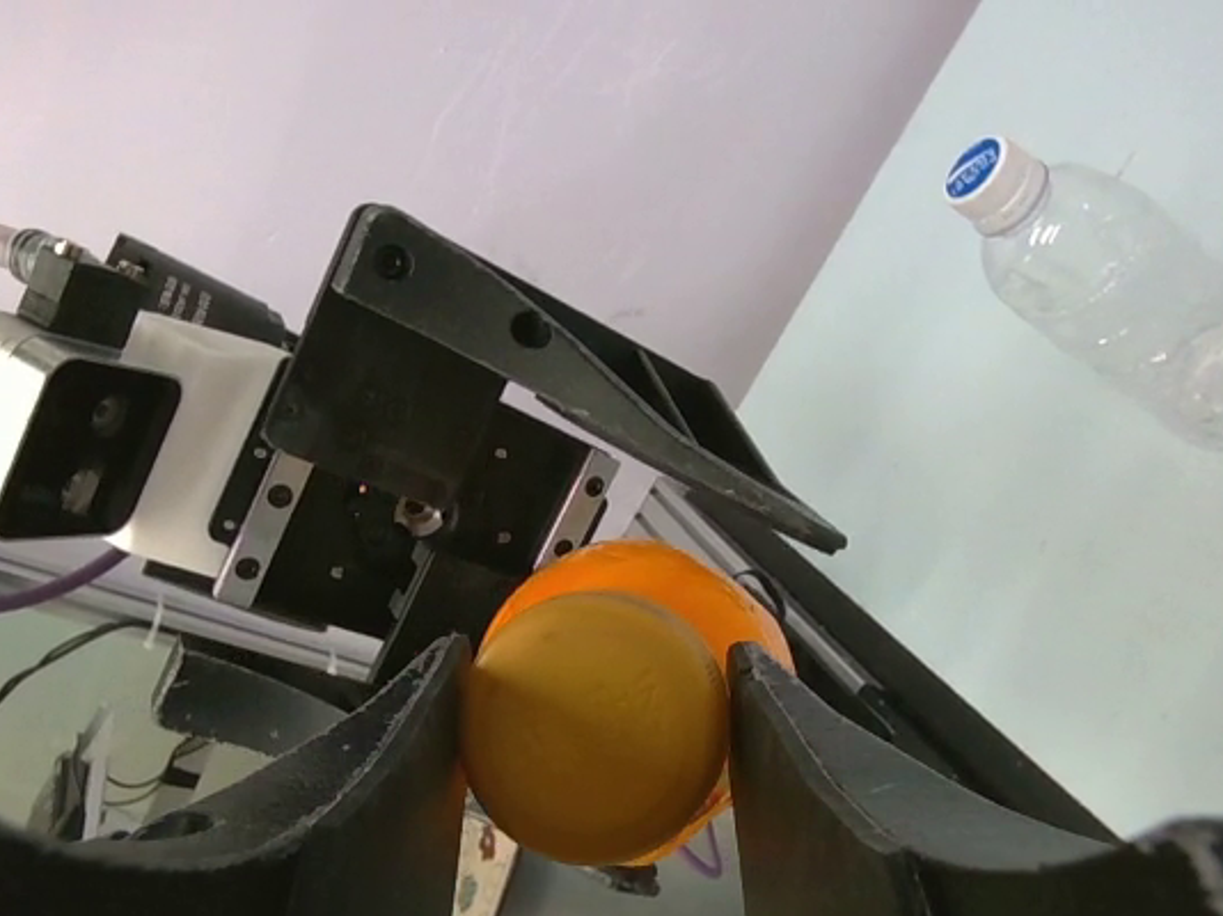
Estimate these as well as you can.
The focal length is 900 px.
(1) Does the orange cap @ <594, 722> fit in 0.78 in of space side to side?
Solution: No
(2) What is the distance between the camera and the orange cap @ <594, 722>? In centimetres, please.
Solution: Around 12.4 cm
